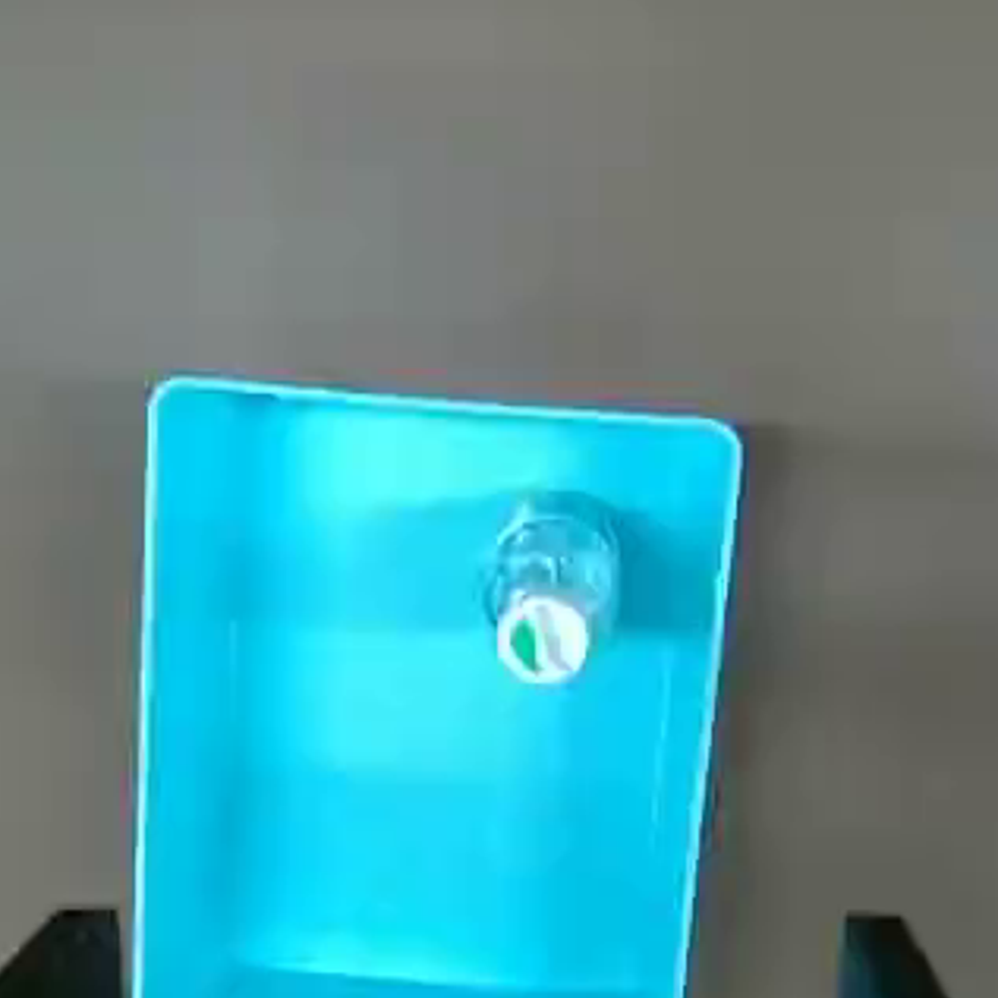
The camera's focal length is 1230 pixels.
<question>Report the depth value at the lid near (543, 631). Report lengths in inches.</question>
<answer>Roughly 16.8 in.</answer>
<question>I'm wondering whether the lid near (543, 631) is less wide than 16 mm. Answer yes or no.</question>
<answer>No</answer>
